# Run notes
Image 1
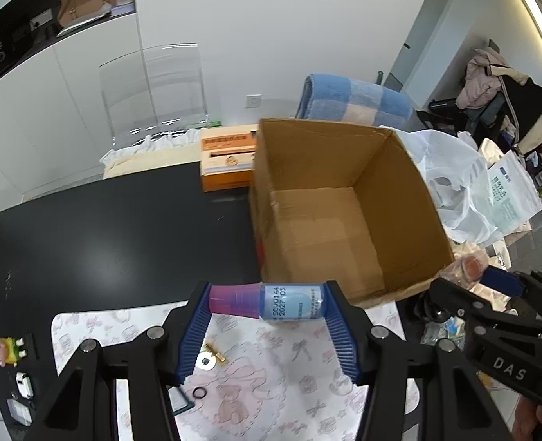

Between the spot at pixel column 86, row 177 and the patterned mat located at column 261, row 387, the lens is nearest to the patterned mat located at column 261, row 387.
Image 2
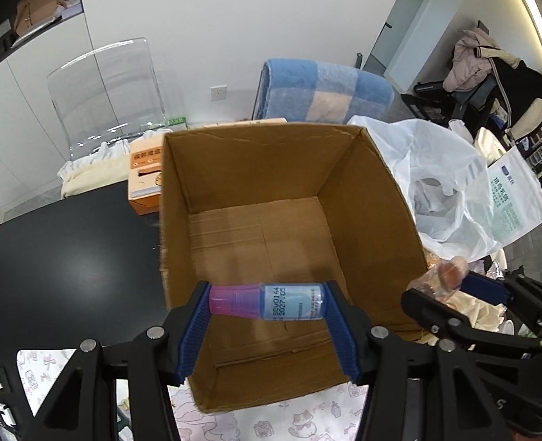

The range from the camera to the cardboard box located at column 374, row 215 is 324 mm.
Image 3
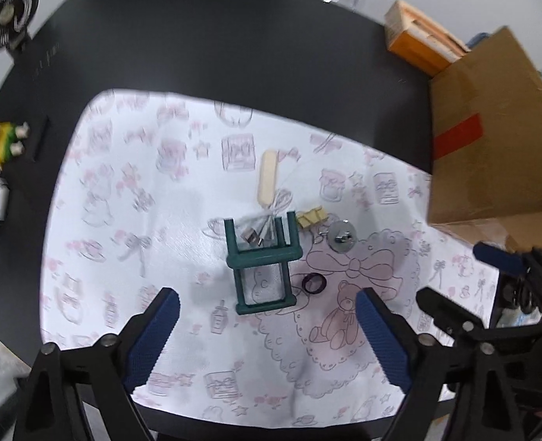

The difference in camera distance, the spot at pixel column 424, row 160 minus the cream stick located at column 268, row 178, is 44 mm.
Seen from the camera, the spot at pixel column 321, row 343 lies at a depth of 256 mm.
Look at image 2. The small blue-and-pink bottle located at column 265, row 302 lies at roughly 107 mm from the camera.
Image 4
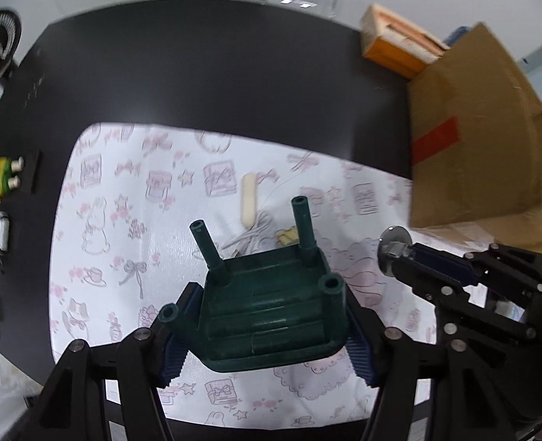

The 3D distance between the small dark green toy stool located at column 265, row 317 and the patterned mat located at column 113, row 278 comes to 243 mm.
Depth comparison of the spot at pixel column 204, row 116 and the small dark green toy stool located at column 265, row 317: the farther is the spot at pixel column 204, row 116.
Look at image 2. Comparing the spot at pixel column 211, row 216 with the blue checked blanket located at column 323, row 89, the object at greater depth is the blue checked blanket located at column 323, row 89.
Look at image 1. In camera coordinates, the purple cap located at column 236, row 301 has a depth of 107 mm.
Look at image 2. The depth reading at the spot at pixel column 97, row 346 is 59 mm.
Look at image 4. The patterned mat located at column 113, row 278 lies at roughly 242 mm from the camera.
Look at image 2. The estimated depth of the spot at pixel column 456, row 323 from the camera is 89 mm.
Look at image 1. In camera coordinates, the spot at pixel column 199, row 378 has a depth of 358 mm.
